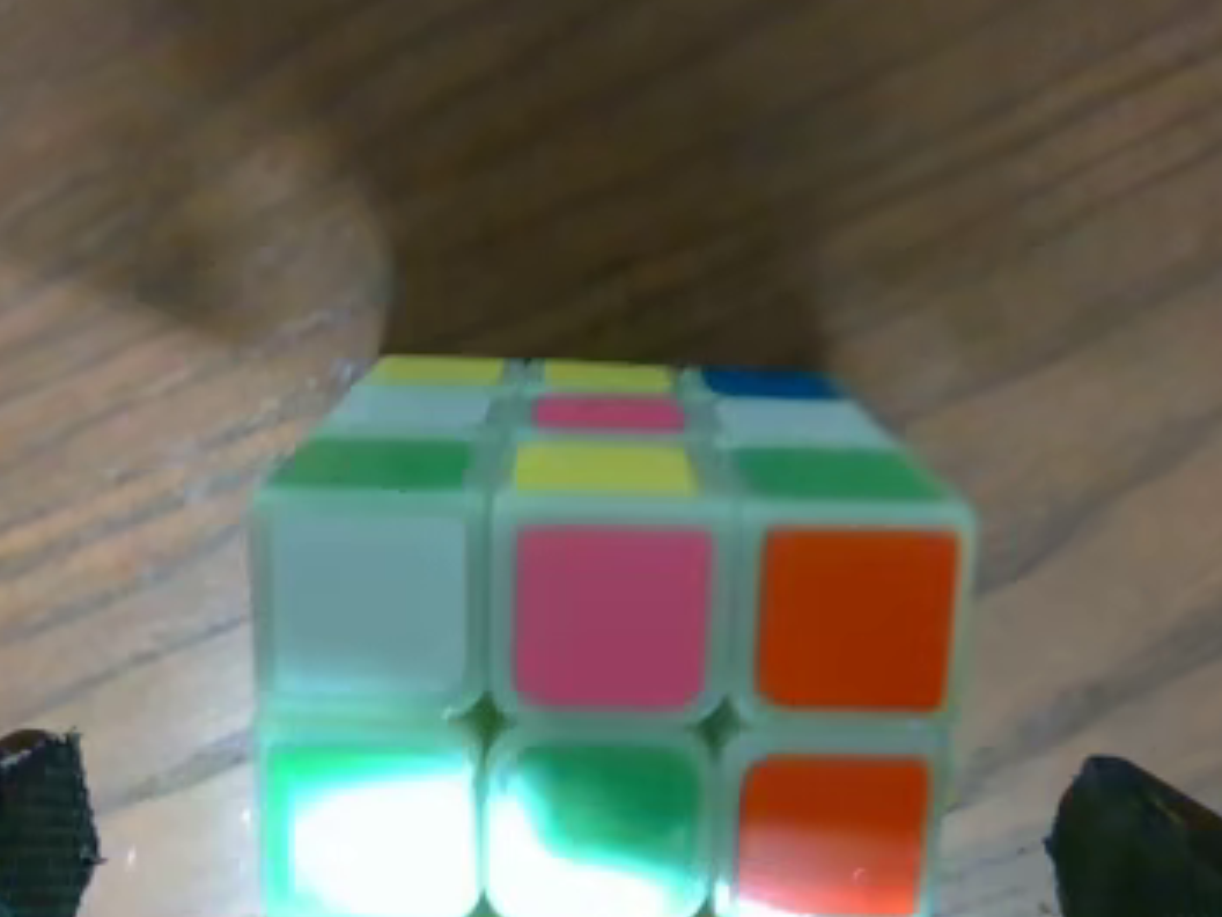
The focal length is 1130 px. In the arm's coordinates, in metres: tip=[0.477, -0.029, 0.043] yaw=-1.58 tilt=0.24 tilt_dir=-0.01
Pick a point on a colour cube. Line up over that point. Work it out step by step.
Colour cube: pixel (616, 567)
Where the gripper would land: (560, 836)
Error right in the picture ≈ 0.004 m
Error up in the picture ≈ 0.025 m
Picture right, in the arm's axes = (cos(yaw), sin(yaw)) = (cos(-1.58), sin(-1.58)) = (-0.009, -1.000)
Picture up, in the arm's axes = (-sin(yaw), cos(yaw)) = (1.000, -0.009)
Move = error right × picture right + error up × picture up = 0.004 × (-0.009, -1.000) + 0.025 × (1.000, -0.009) = (0.025, -0.004) m
Target = tip + move = (0.477, -0.029) + (0.025, -0.004) = (0.502, -0.033) m
Length of the move = √(0.025² + (-0.004)²) = 0.025 m
Lined up to begin with (within 0.02 m)? 0.025 ≥ 0.02, so no
